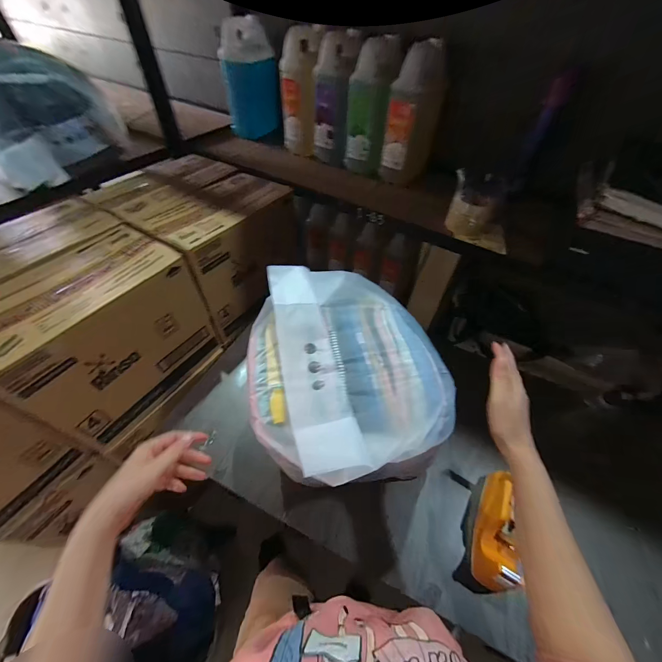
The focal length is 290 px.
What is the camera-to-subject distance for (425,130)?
85.4 centimetres

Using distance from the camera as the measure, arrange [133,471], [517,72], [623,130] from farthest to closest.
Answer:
[517,72]
[623,130]
[133,471]

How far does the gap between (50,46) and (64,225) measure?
1.81 meters

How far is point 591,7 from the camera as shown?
62.4 centimetres

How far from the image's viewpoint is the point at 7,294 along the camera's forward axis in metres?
0.56

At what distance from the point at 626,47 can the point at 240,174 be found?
0.94 m

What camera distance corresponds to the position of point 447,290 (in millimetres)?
964

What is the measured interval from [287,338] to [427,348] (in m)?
0.22

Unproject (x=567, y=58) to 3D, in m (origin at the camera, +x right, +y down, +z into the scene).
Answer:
(0.556, -0.641, 0.686)

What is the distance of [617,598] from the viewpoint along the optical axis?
0.53 meters

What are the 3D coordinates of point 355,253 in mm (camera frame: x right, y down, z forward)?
(102, -324, 1219)

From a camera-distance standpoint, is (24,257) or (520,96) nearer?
(24,257)

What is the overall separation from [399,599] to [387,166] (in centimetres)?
104.6

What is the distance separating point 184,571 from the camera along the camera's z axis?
84.8cm

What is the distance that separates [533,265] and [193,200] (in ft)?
3.12

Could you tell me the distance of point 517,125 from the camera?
82.5 cm

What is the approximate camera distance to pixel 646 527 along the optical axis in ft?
1.96

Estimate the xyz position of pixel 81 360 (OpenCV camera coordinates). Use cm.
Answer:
(-47.9, 5.6, 56.0)

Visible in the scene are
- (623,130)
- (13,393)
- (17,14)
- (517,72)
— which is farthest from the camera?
(17,14)

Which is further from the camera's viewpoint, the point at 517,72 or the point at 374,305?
the point at 517,72

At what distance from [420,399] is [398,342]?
10.0 cm

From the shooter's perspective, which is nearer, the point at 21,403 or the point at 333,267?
the point at 21,403

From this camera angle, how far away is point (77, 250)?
665 mm
